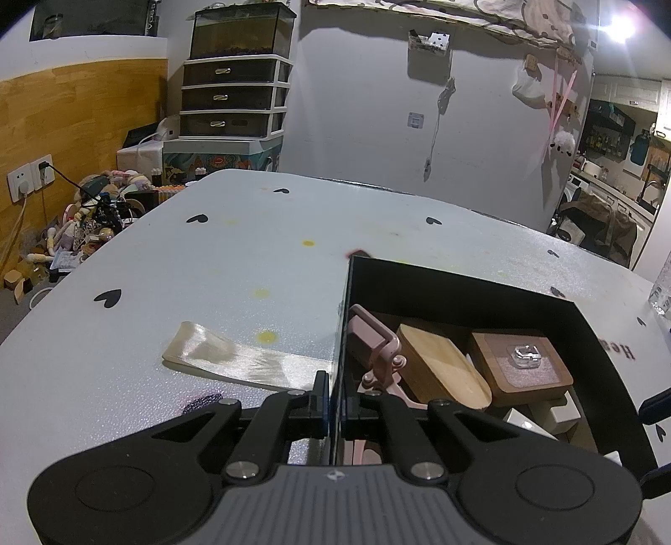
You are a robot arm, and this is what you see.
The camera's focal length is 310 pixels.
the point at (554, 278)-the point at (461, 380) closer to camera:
The point at (461, 380).
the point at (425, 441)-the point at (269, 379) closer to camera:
The point at (425, 441).
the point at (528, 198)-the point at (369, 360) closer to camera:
The point at (369, 360).
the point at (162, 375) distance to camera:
18.2 cm.
